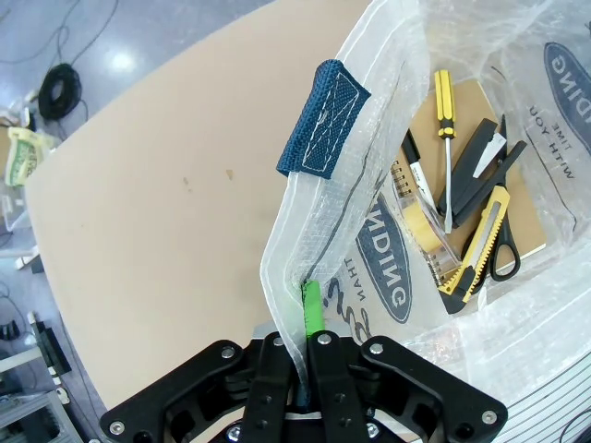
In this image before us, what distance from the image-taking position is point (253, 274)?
38.0cm

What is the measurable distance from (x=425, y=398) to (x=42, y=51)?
2.593m

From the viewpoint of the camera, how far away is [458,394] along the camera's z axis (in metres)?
0.079

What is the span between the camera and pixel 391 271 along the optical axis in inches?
8.98

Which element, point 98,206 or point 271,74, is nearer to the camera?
point 271,74

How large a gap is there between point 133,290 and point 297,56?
368 millimetres

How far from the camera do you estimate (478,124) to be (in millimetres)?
305

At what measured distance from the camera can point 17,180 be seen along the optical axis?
1.190 meters

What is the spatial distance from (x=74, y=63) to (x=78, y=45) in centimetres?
12.3

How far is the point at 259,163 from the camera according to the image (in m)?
0.377

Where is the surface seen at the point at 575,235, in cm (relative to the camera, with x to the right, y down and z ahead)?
(33.6, 1.2, 30.0)

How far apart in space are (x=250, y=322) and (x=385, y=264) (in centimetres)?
21.3

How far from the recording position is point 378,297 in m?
0.213

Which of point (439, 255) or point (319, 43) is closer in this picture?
point (439, 255)

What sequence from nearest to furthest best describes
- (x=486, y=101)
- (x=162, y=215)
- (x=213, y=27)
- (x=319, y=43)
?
(x=486, y=101), (x=319, y=43), (x=162, y=215), (x=213, y=27)

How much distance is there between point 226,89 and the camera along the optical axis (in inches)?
15.08

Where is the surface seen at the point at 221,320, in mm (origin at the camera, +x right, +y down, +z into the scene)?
(-89, 115, 389)

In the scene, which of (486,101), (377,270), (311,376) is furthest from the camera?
(486,101)

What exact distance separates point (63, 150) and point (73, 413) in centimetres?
208.3

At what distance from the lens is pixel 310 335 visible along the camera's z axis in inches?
4.61

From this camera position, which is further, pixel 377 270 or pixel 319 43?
pixel 319 43

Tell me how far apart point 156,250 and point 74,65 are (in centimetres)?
182.9

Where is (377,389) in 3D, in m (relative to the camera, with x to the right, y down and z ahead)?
(0.028, 0.056, 0.102)
